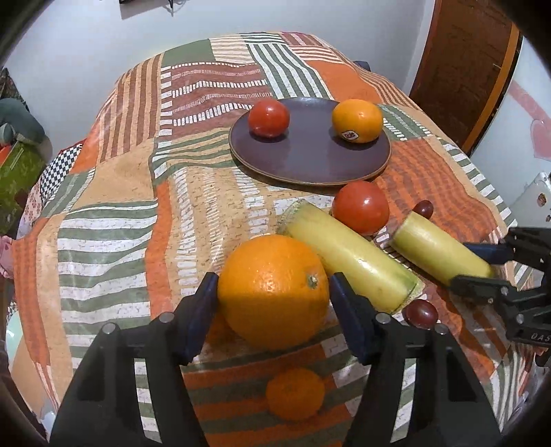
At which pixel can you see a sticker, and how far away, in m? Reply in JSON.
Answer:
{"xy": [349, 135], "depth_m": 0.214}

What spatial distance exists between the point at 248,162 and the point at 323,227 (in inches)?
4.06

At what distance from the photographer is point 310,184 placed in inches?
7.12

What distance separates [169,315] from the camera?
7.3cm

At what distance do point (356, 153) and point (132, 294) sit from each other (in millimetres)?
265

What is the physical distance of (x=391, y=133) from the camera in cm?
25.6

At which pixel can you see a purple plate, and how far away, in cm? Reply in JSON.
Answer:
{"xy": [310, 154], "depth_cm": 22.3}

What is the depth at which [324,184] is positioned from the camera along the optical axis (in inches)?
7.07

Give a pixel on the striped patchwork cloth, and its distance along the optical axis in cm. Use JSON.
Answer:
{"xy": [120, 213], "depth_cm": 18.0}

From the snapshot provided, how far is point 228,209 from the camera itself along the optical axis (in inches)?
6.57

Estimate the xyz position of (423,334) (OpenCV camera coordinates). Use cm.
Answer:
(6.0, 4.6, 6.1)

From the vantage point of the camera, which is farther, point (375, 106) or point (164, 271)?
point (375, 106)

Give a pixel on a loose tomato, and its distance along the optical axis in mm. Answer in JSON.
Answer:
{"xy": [360, 207], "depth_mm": 147}

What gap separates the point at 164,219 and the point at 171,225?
0.053 feet

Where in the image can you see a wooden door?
(461, 69)

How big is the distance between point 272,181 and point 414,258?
142 millimetres

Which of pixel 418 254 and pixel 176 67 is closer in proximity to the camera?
pixel 418 254

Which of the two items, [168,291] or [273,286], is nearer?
[273,286]

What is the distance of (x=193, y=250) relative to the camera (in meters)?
0.155

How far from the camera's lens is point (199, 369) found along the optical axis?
0.109m

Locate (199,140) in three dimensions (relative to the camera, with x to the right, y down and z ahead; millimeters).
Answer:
(-104, -109, 257)

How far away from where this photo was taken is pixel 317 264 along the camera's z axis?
0.373 ft
